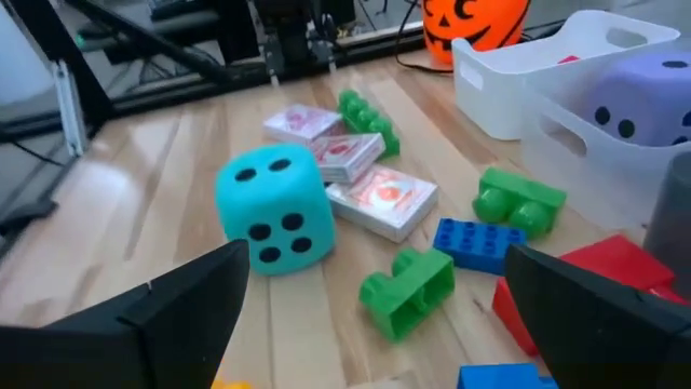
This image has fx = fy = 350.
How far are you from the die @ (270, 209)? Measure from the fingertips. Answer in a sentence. The distance separating the die @ (270, 209) from the fingertips is 15.7 cm.
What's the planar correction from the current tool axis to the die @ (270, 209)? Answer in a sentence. To center the die @ (270, 209) on the tool axis, the gripper moves 6.5 cm to the left and 4.1 cm down.
